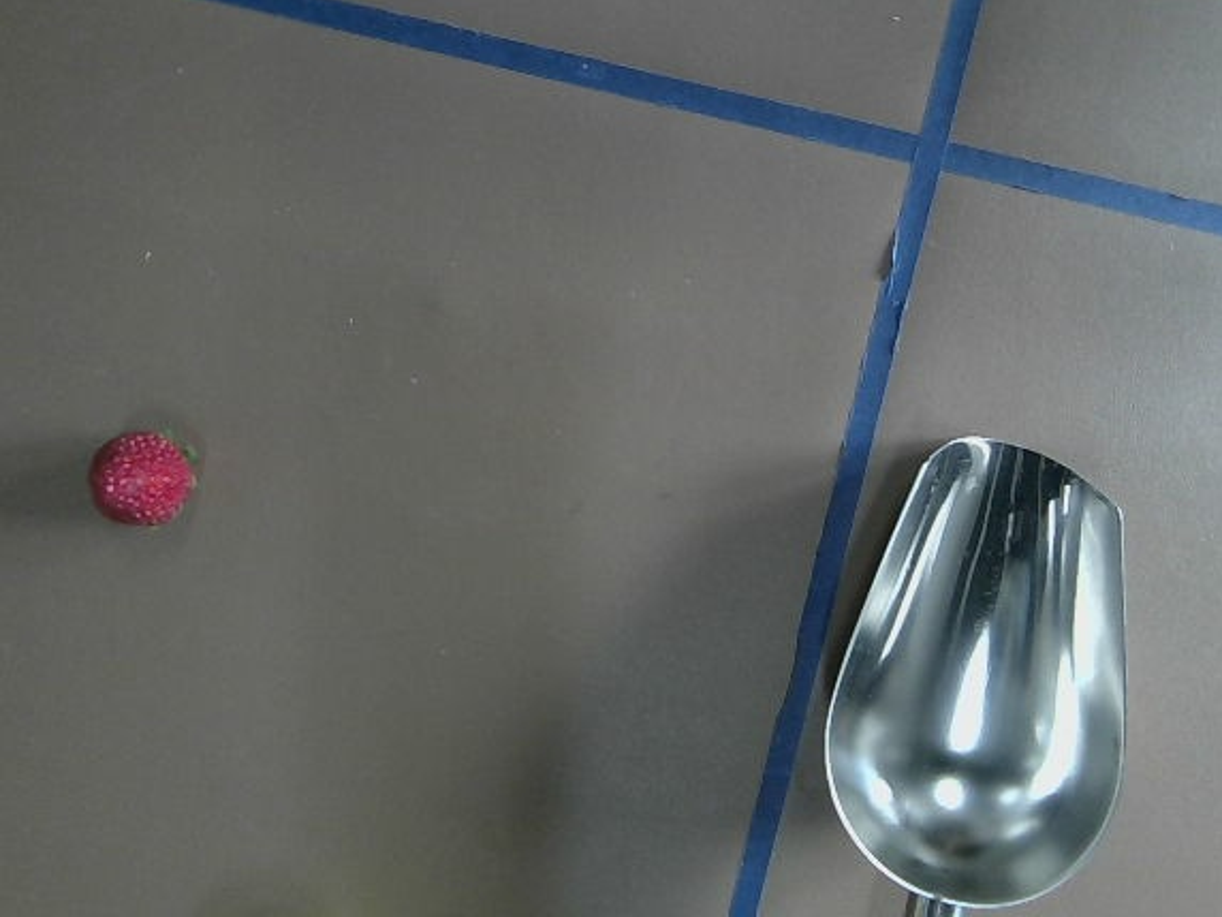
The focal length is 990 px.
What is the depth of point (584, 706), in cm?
35.5
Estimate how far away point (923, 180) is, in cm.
34.3
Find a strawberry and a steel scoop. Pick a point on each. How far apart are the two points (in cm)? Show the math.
Strawberry: at (142, 479), depth ~ 32.4 cm
Steel scoop: at (981, 712), depth ~ 33.2 cm
Gap across the image ~ 28.9 cm
Depth gap = 33.2 - 32.4 = 0.8 cm
Total distance = sqrt(gap across the image**2 + depth gap**2) = sqrt(28.9**2 + 0.8**2) = 28.9 cm
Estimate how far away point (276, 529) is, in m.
0.351
